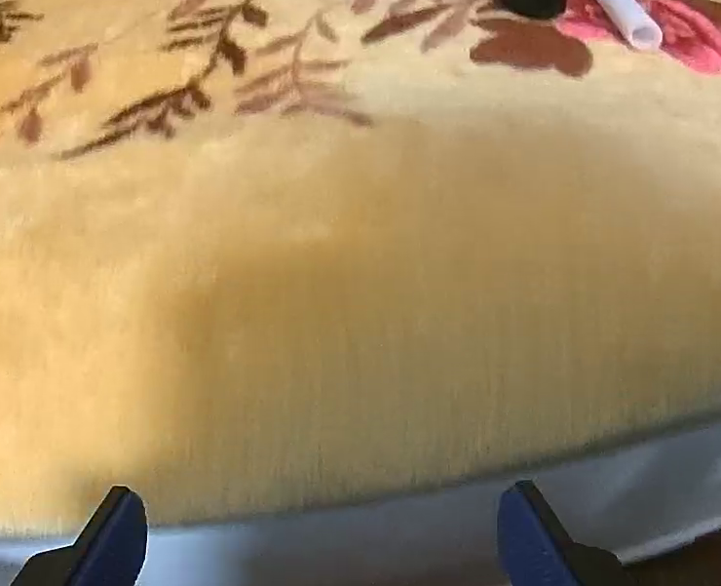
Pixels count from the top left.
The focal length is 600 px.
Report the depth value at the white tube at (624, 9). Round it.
41 centimeters
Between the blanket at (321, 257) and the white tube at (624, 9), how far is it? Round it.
38 centimeters
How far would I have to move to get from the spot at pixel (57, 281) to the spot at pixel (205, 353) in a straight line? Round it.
7 centimeters
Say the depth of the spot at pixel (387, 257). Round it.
20 centimeters
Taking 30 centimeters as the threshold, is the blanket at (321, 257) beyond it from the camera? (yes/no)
no
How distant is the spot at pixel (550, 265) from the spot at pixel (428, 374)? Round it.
6 centimeters
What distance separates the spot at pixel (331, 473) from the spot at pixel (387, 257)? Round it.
7 centimeters
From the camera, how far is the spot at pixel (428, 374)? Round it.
19 centimeters
